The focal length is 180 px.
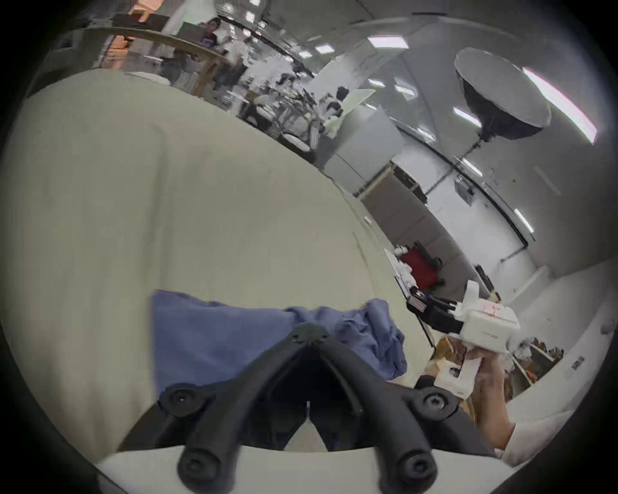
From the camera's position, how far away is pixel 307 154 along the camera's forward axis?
108.04 inches

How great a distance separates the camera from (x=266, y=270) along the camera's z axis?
252mm

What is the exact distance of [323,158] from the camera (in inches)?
126.52

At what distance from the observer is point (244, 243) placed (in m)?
0.255

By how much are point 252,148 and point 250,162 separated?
0.466 ft

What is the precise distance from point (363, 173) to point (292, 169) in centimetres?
311.1

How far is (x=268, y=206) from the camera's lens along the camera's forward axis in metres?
0.367

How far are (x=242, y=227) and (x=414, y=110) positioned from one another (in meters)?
9.063

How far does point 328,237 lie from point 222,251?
31.2 centimetres

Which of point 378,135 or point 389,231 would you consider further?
point 378,135

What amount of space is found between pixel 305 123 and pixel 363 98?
4.164 feet

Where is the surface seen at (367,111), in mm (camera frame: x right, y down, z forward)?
(1063, -2520, 2680)

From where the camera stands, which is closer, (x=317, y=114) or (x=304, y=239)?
(x=304, y=239)

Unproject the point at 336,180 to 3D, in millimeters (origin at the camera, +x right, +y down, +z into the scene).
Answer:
(514, -1301, 3373)

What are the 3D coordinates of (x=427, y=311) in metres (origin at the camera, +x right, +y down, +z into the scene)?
(0.217, 0.118, 0.279)

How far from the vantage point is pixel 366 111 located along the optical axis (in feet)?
8.867

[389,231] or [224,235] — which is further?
[389,231]

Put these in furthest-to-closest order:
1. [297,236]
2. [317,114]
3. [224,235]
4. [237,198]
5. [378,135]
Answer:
[378,135] > [317,114] > [297,236] > [237,198] > [224,235]

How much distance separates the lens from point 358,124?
273.2 centimetres

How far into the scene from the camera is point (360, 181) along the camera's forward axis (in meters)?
3.473

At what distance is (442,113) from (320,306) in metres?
8.331

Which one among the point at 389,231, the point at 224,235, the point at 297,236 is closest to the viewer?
the point at 224,235

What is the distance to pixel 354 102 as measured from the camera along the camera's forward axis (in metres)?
2.815
